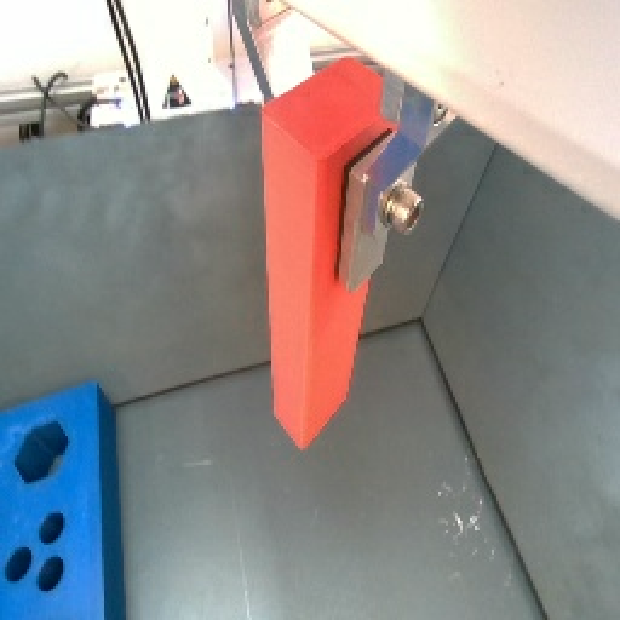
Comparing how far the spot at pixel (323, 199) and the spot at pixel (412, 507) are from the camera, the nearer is the spot at pixel (323, 199).
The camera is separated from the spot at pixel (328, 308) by 16cm.
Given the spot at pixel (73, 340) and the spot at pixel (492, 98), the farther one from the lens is the spot at pixel (73, 340).
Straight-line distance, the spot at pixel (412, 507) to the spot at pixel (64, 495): 31cm.
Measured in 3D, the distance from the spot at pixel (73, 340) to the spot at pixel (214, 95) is 29cm.
